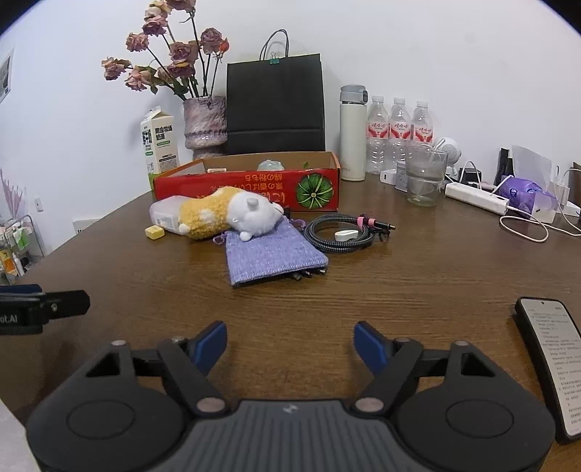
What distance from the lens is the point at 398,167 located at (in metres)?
0.537

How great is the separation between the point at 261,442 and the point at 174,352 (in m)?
0.048

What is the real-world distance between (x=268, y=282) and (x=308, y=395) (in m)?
0.128

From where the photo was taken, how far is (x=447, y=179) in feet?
2.050

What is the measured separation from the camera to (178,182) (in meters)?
0.421

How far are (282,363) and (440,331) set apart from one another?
0.128 metres

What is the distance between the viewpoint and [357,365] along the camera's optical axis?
0.171m

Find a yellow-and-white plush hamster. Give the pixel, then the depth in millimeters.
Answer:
[232,214], 331 millimeters

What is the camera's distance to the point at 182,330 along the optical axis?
205 millimetres

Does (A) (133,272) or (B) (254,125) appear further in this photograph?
(B) (254,125)

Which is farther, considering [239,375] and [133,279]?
[133,279]

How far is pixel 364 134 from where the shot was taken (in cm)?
56.1

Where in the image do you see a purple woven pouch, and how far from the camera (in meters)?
[270,256], 0.276 meters

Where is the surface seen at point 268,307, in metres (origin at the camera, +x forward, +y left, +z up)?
(0.230, 0.020, -0.039)

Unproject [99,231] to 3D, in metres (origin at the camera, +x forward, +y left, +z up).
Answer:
(0.424, 0.371, 0.059)

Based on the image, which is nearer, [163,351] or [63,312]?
[163,351]

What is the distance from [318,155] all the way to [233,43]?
1.518 ft

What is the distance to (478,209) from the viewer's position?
0.454 m

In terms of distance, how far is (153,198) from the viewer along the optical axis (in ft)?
1.924
